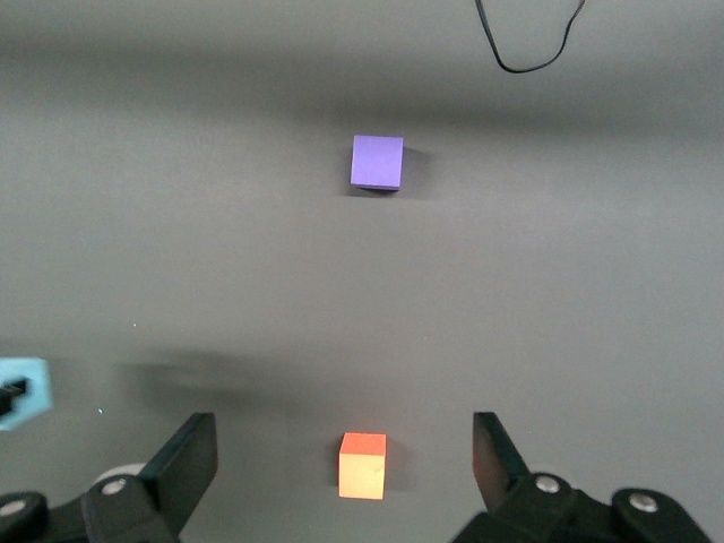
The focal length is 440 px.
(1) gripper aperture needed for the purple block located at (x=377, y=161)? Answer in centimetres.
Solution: Around 6.3 cm, I'd say.
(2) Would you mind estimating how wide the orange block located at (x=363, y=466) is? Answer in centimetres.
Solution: The orange block located at (x=363, y=466): about 6.3 cm.
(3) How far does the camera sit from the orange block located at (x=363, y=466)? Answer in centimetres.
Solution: Roughly 58.0 cm from the viewpoint.
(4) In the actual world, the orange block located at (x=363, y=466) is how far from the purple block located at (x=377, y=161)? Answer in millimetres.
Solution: About 397 mm, straight-line.
